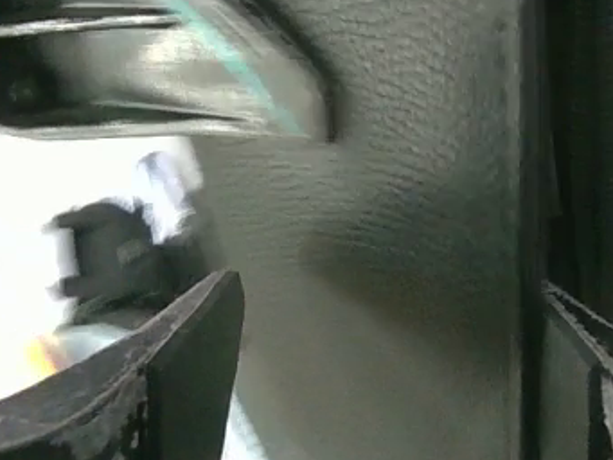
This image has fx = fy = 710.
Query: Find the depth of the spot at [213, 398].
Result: 0.130 m
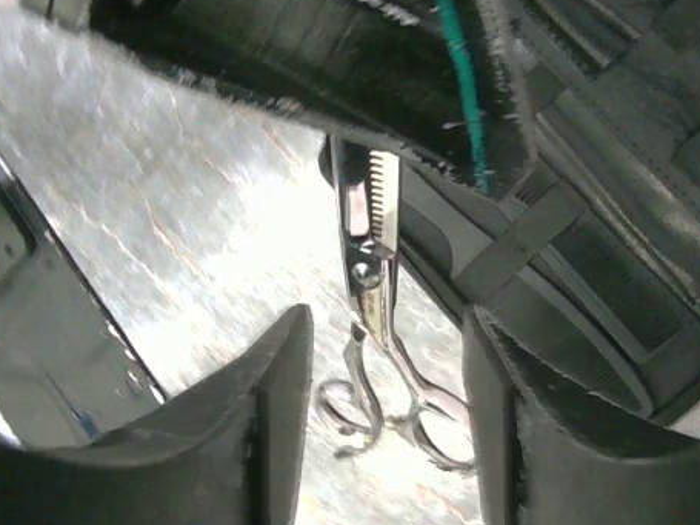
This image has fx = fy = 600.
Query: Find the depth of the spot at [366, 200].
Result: 0.133 m
